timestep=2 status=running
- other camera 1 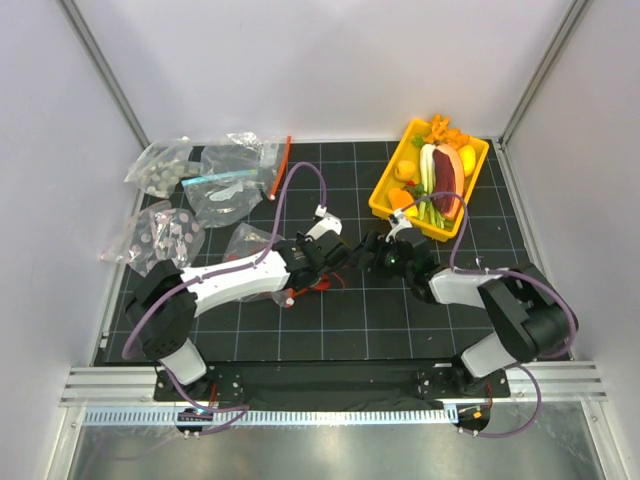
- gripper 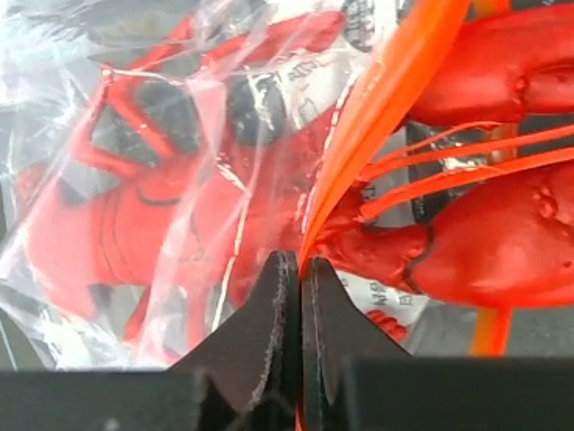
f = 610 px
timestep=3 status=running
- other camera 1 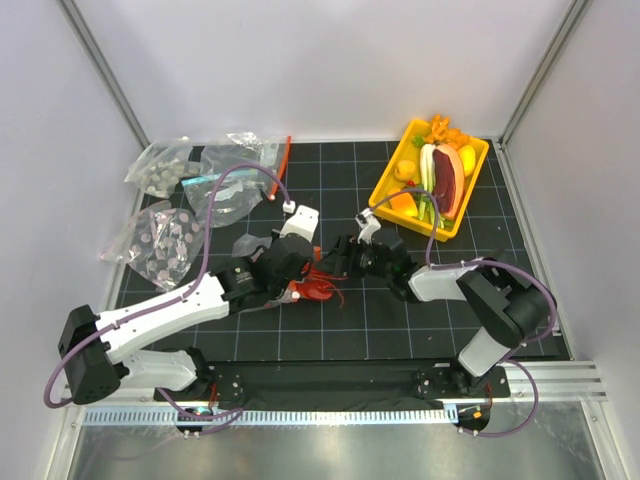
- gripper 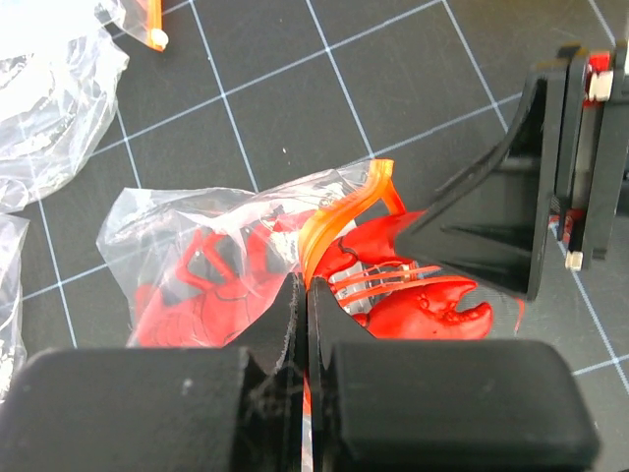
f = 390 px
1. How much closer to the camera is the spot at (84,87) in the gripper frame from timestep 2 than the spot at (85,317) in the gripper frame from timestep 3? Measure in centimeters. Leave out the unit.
7.6
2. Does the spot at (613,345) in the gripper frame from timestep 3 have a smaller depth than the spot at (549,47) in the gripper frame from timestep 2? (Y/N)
N
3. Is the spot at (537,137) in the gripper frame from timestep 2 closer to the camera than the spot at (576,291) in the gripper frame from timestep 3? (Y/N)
Y
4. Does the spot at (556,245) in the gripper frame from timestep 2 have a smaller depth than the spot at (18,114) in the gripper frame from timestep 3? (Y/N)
Y
